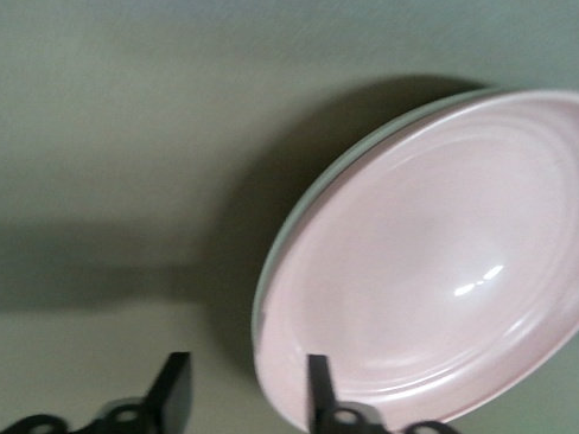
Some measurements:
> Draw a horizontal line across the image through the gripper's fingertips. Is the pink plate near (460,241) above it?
Yes.
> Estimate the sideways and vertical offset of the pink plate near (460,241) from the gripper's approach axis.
It's 9.8 centimeters to the right and 4.8 centimeters up in the gripper's frame.
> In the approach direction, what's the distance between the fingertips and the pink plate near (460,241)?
5.9 centimeters.
